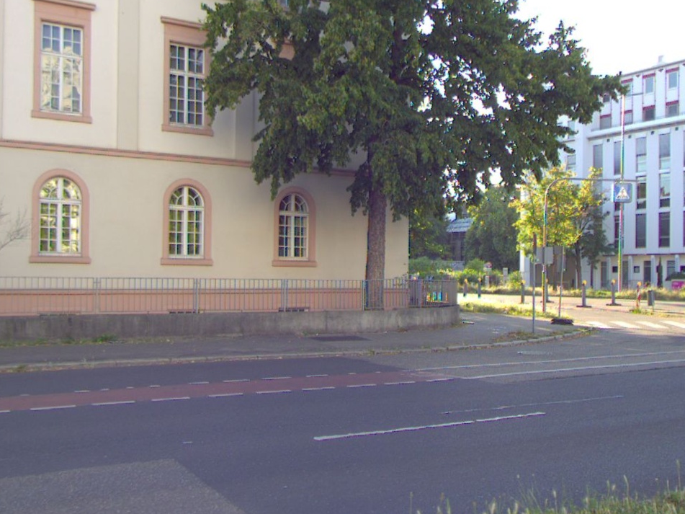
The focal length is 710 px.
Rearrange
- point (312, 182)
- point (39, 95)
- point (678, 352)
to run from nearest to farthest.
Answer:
1. point (678, 352)
2. point (39, 95)
3. point (312, 182)

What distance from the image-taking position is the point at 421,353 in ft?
48.2

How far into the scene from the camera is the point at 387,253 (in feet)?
80.9

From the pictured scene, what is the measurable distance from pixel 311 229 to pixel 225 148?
12.3 feet

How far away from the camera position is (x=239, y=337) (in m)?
16.1

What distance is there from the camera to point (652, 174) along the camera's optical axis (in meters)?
68.5

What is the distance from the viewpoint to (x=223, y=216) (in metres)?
21.7

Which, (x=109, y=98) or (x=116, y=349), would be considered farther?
(x=109, y=98)

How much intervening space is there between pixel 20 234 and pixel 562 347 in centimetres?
1404

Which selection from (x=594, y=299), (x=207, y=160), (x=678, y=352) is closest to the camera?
(x=678, y=352)

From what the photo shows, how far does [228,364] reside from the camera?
12.6 meters

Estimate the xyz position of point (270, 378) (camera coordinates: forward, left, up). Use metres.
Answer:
(10.44, 1.06, -1.72)

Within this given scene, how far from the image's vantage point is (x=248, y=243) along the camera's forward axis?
22052 millimetres

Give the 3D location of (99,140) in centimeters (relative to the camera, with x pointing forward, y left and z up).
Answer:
(1998, 685, 315)

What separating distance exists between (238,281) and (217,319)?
4797 mm

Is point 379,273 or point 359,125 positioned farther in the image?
point 379,273

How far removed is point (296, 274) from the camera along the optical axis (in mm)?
22904

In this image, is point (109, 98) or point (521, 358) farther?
point (109, 98)

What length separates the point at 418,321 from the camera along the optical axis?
20785 mm

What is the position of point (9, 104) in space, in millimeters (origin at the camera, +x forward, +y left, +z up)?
(18828, 8868, 3892)

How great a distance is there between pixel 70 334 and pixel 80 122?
686 cm

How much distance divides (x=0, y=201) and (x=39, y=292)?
251 cm

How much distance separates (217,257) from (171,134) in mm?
3762
